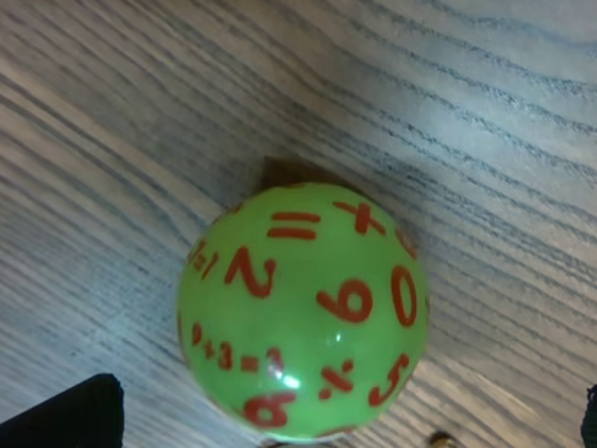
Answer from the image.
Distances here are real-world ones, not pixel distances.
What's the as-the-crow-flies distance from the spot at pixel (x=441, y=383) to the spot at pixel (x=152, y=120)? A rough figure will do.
Taking depth into account, the spot at pixel (x=441, y=383) and the spot at pixel (x=152, y=120) are 135 millimetres apart.

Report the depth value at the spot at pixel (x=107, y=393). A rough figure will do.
The depth of the spot at pixel (x=107, y=393) is 94 millimetres.

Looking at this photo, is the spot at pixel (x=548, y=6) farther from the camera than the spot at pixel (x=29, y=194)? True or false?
False

